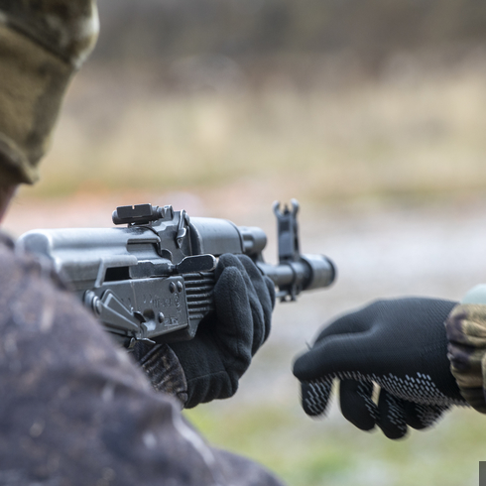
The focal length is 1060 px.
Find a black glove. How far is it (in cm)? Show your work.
Location: (383, 362)
Opposite edges: (302, 382), (446, 352)
Apparent size = √((446 − 302)² + (382 − 352)²) = 147 px
Physical size ≈ 15.5 cm
Distance from the camera = focal length × physical size ÷ apparent size = 1060 × 15.5 ÷ 147 = 111.8 cm
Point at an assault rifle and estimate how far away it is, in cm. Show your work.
Location: (167, 268)
Opposite edges: (18, 244), (330, 262)
Apparent size = √((330 − 18)² + (262 − 244)²) = 313 px
Physical size ≈ 32.4 cm
Distance from the camera = focal length × physical size ÷ apparent size = 1060 × 32.4 ÷ 313 = 109.7 cm
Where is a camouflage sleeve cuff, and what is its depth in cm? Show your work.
Location: (470, 349)
Opposite edges: (469, 304), (472, 407)
Apparent size = √((472 − 469)² + (407 − 304)²) = 103 px
Physical size ≈ 9.9 cm
Distance from the camera = focal length × physical size ÷ apparent size = 1060 × 9.9 ÷ 103 = 101.9 cm
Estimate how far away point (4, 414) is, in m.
0.685
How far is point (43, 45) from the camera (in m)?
0.875
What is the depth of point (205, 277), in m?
1.163
